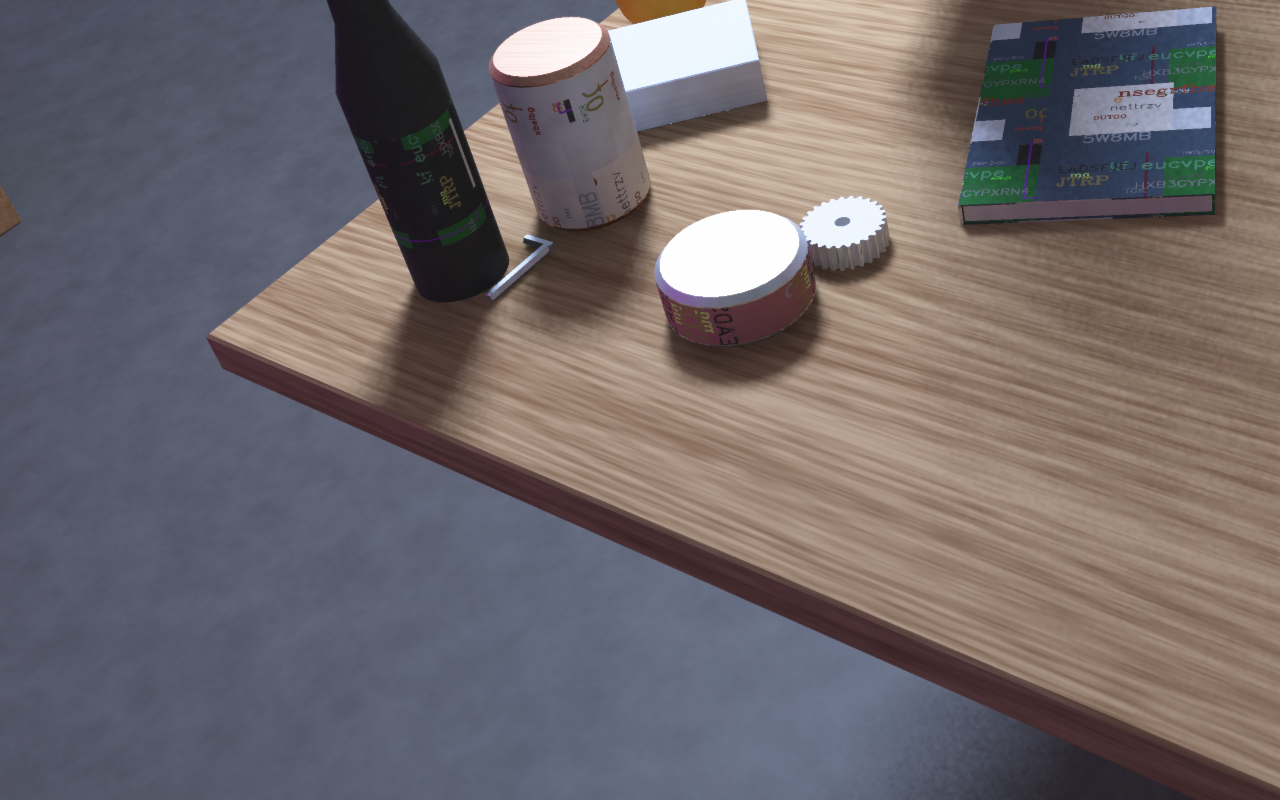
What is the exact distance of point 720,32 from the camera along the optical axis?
105.9 cm

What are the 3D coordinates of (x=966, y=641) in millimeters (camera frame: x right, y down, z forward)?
(138, 102, 672)

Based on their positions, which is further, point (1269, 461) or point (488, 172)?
point (488, 172)

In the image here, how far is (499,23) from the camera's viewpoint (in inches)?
111.26

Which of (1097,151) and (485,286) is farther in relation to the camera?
(485,286)

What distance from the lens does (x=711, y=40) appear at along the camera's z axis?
1.054 m

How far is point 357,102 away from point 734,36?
293 millimetres

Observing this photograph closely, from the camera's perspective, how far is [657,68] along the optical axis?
1.043 meters

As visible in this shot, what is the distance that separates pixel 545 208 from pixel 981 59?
0.297 meters

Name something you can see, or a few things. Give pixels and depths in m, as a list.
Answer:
- hex key (523, 267): 0.953 m
- book (1095, 120): 0.911 m

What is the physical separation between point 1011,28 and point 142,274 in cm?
177.2

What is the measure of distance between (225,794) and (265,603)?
10.41 inches

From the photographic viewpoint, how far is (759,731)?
5.031 ft

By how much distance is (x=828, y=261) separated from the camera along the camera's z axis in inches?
34.92

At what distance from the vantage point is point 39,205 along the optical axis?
2.724 m

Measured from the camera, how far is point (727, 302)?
0.834m

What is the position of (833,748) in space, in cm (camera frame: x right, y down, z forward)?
(18.2, 32.8, 149.8)
